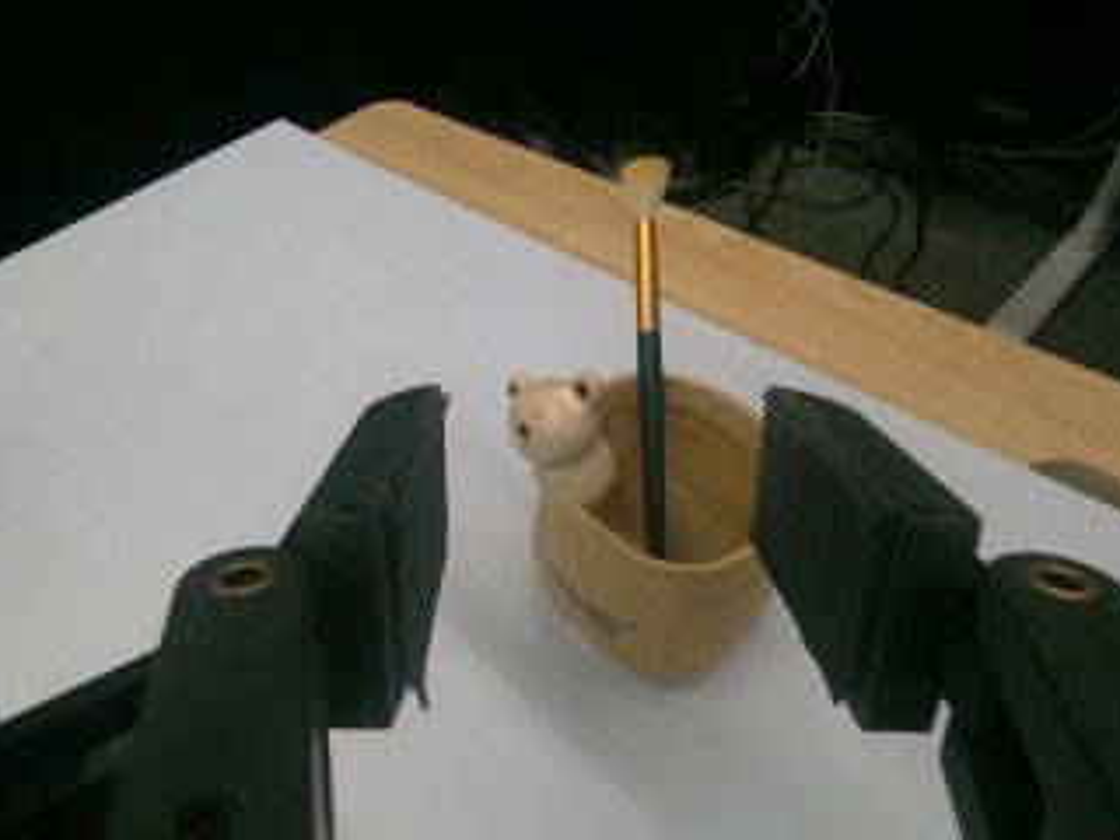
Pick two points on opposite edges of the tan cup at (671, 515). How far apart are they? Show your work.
Real span ≈ 8.9 cm
Edge pixels: (598, 642), (737, 402)
Span in the image = √((737 - 598)² + (642 - 402)²) = 277 px
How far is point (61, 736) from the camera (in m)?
0.06
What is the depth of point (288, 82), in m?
0.85
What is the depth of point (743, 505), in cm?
26.5
